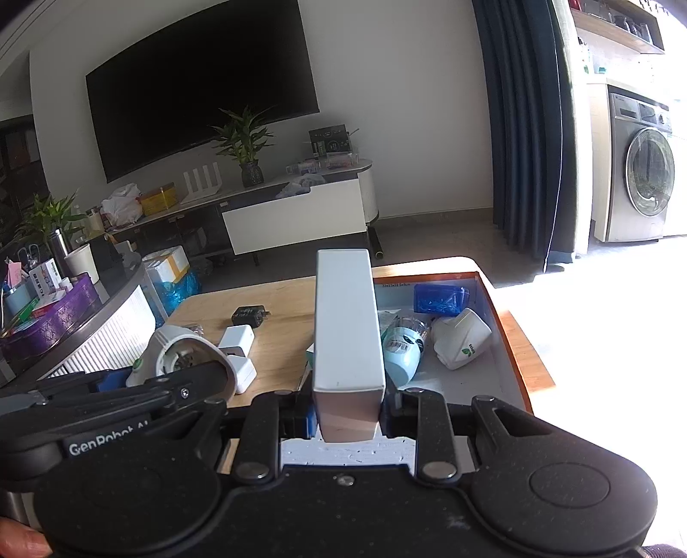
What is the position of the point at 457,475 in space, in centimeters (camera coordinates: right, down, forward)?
(2.2, 3.5, 5.5)

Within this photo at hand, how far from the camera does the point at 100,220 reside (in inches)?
54.92

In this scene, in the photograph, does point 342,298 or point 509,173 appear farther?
point 509,173

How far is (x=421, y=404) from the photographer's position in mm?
88

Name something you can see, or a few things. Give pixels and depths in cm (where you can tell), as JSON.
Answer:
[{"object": "long white box", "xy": [347, 326], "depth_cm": 10.8}, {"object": "pale blue bottle", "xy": [402, 354], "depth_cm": 31.0}, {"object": "purple bin", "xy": [56, 318]}, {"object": "orange-rimmed tray", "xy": [471, 375], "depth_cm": 31.5}, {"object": "blue case", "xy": [440, 298], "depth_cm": 34.7}]

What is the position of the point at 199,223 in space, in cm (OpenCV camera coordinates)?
(-78.7, -42.4, 157.7)

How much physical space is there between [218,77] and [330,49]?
1.914 feet

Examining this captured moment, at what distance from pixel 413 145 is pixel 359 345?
165.4cm

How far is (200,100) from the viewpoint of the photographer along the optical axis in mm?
1291

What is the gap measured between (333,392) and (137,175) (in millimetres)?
2058

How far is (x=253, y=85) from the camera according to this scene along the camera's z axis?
1280mm

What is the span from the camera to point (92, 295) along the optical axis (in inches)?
22.31

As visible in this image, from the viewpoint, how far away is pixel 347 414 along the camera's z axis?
0.103 metres

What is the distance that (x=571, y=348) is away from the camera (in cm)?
79.7

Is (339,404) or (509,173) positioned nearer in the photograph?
(339,404)

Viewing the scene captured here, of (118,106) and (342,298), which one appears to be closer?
(342,298)

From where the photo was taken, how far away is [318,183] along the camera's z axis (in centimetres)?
124.9

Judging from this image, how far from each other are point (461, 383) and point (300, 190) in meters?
1.122
